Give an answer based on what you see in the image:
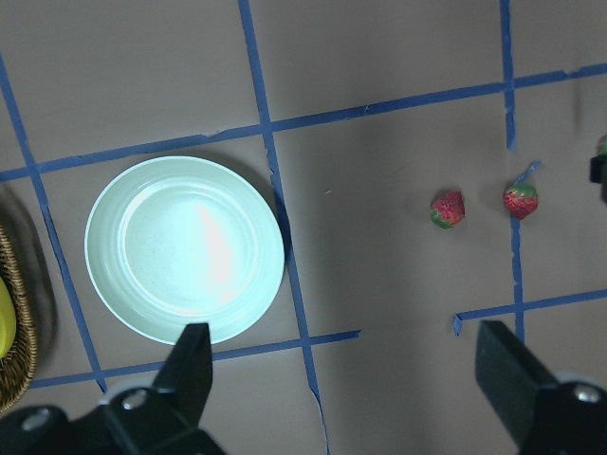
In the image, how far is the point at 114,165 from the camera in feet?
1.446

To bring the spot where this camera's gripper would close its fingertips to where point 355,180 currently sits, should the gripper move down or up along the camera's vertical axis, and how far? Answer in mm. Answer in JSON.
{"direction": "up", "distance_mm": 84}

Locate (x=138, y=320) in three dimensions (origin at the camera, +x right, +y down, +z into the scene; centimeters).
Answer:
(-18.0, 10.0, 46.3)

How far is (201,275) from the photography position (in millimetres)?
466

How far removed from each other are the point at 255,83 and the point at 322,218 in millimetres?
148

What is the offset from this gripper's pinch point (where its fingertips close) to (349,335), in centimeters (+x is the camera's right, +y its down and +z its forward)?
(3.1, 8.3, 33.5)

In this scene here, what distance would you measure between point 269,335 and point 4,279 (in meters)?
0.278

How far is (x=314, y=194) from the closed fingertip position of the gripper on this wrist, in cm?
30.1

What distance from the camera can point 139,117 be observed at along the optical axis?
429 millimetres

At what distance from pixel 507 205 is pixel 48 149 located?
17.97 inches

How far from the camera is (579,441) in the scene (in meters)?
0.082

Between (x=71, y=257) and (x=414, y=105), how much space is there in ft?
1.259

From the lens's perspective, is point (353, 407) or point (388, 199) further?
point (353, 407)

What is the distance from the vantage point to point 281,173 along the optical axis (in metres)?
0.446

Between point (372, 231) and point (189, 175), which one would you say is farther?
point (372, 231)

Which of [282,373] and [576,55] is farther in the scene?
[282,373]

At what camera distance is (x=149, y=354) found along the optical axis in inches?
19.49

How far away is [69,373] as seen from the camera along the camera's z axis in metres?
0.500

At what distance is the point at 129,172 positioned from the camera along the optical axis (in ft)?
1.386

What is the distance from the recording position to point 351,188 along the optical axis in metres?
0.451

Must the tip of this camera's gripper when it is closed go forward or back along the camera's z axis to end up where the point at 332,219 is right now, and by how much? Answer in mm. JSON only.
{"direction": "forward", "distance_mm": 300}

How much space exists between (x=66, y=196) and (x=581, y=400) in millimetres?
471

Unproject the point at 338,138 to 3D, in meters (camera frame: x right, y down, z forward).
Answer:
(0.026, -0.085, 0.438)

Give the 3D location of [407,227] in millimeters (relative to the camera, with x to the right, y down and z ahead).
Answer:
(100, 2, 463)

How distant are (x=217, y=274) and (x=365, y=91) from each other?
23.8 centimetres
